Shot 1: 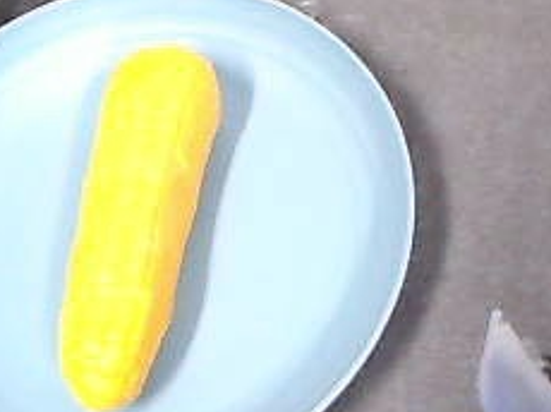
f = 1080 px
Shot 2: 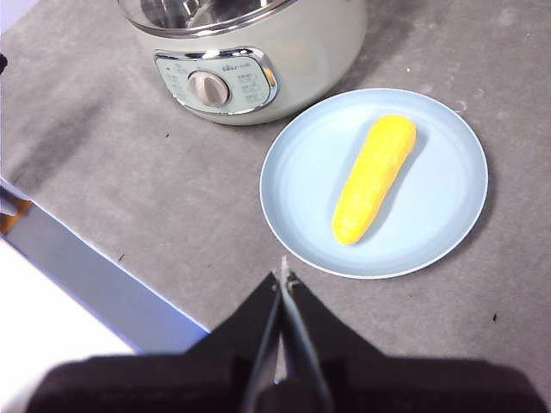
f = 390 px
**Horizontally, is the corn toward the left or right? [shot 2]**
right

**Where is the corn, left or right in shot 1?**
left

